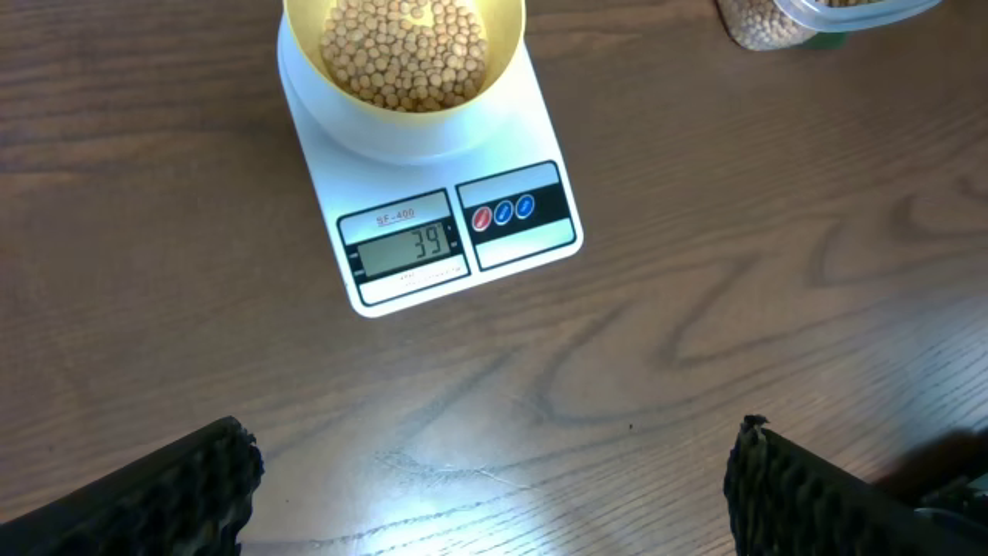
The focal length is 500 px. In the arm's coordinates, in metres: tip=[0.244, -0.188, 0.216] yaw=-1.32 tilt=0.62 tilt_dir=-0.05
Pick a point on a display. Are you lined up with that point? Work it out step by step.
Display: pixel (417, 246)
Spot straight below the gripper: (419, 379)
Offset right in the picture ≈ -0.004 m
Offset up in the picture ≈ 0.080 m
Picture right, in the arm's axes = (cos(yaw), sin(yaw)) = (cos(-1.32), sin(-1.32)) = (0.248, -0.969)
Picture up, in the arm's axes = (-sin(yaw), cos(yaw)) = (0.969, 0.248)
Move = offset right × picture right + offset up × picture up = -0.004 × (0.248, -0.969) + 0.080 × (0.969, 0.248) = (0.077, 0.024) m
Goal = tip + move = (0.244, -0.188) + (0.077, 0.024) = (0.321, -0.164) m
Length of the move = √(0.077² + 0.024²) = 0.081 m
Lined up (within 0.02 m)? 0.081 ≥ 0.02, so no
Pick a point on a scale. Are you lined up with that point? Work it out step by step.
Scale: pixel (443, 224)
Spot straight below the gripper: (419, 379)
Offset right in the picture ≈ 0.011 m
Offset up in the picture ≈ 0.094 m
Picture right, in the arm's axes = (cos(yaw), sin(yaw)) = (cos(-1.32), sin(-1.32)) = (0.248, -0.969)
Picture up, in the arm's axes = (-sin(yaw), cos(yaw)) = (0.969, 0.248)
Move = offset right × picture right + offset up × picture up = 0.011 × (0.248, -0.969) + 0.094 × (0.969, 0.248) = (0.094, 0.013) m
Goal = tip + move = (0.244, -0.188) + (0.094, 0.013) = (0.338, -0.175) m
Length of the move = √(0.094² + 0.013²) = 0.095 m
Lined up (within 0.02 m)? 0.095 ≥ 0.02, so no
